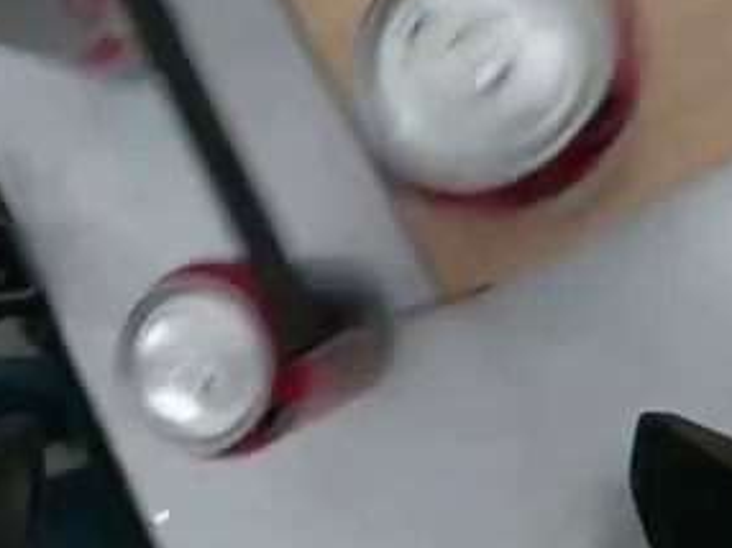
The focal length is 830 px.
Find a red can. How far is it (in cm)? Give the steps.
Position in the image: (223, 387)
Edges: (208, 262), (295, 427)
Span in the image = √((295 - 208)² + (427 - 262)²) = 187 px
Actual span ≈ 6.0 cm
Depth = focal length × actual span / span in the image = 830 × 6.0 / 187 = 26.6 cm
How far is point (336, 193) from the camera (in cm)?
36.1
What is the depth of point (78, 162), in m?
0.416
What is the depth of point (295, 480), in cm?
38.4
